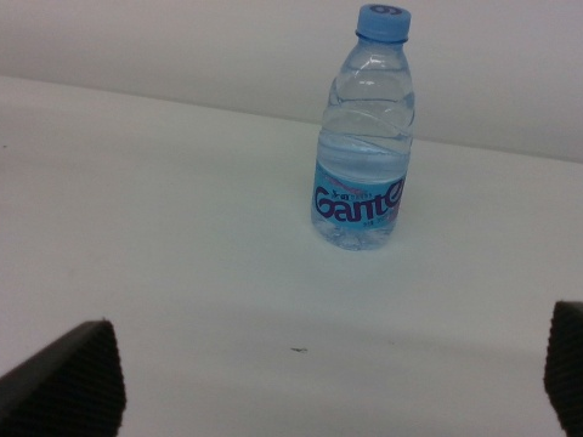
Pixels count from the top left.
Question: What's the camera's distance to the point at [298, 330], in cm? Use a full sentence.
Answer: The camera sees the point at [298, 330] at a depth of 32.7 cm.

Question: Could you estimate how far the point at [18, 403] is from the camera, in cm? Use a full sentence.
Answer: The distance from the camera to the point at [18, 403] is 9.1 cm.

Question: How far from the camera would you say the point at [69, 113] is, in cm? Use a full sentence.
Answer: The point at [69, 113] lies at roughly 54.7 cm from the camera.

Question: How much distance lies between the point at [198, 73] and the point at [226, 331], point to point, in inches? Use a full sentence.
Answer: distance from the point at [198, 73] to the point at [226, 331] is roughly 15.0 in

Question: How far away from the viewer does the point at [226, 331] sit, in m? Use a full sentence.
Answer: The range from the camera to the point at [226, 331] is 0.321 m.

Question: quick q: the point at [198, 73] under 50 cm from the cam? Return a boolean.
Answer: False

